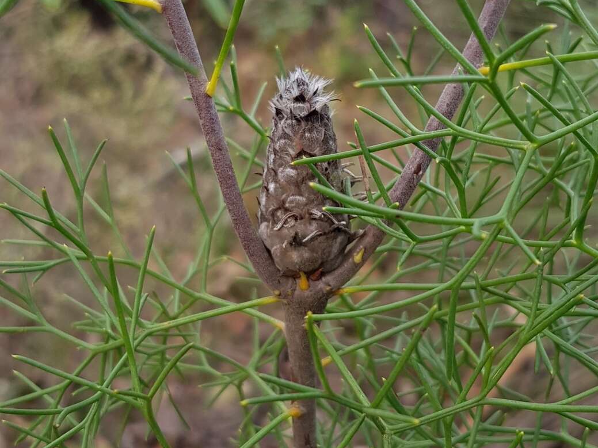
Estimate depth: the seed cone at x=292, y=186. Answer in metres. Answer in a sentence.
In camera coordinates, the seed cone at x=292, y=186 has a depth of 0.205 metres.
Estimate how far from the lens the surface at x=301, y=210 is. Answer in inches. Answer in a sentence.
In camera coordinates, the surface at x=301, y=210 has a depth of 8.1 inches.
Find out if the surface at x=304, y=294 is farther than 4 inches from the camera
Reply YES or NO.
YES.
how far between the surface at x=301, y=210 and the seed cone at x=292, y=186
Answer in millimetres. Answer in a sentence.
The real-world distance between the surface at x=301, y=210 and the seed cone at x=292, y=186 is approximately 5 millimetres.
